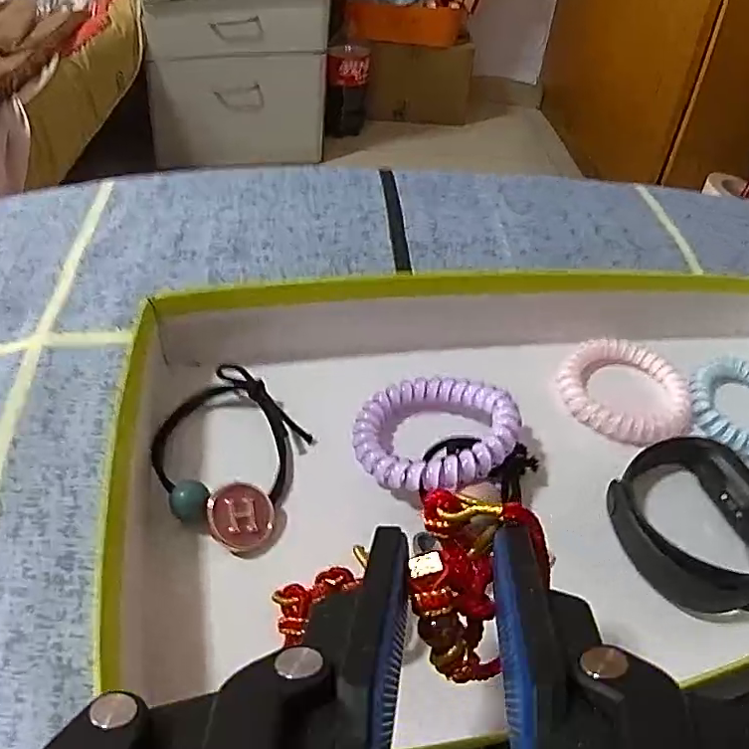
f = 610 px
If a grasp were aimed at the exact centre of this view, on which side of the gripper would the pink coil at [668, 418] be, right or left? right
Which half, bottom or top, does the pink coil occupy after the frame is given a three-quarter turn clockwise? top
